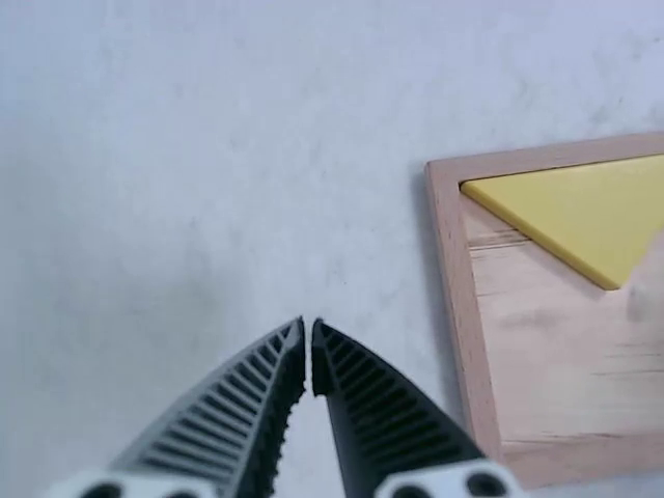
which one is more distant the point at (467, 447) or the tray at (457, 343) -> the tray at (457, 343)
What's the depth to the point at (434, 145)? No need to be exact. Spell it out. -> one hundred seventy-nine millimetres
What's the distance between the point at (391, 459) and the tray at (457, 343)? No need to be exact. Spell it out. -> eighty-six millimetres
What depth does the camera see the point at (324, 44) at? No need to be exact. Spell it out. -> one hundred eighty-five millimetres
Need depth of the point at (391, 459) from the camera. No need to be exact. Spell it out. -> eighty-seven millimetres
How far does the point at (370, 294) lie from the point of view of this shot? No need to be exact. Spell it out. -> one hundred seventy-two millimetres
